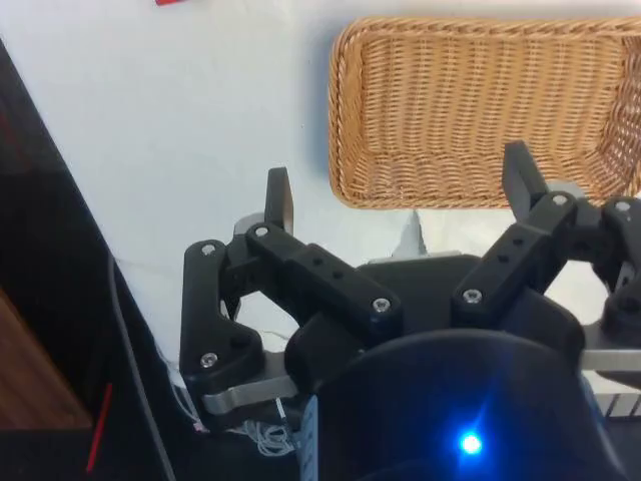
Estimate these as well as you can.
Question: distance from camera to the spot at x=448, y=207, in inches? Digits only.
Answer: 24.4

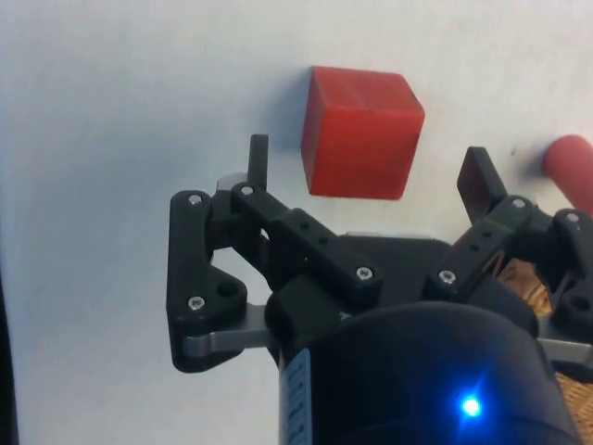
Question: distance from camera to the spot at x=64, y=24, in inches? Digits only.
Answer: 10.7

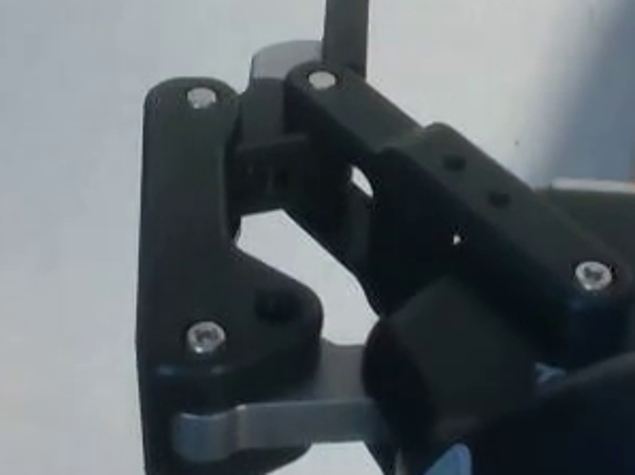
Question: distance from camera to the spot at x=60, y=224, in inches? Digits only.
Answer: 22.8

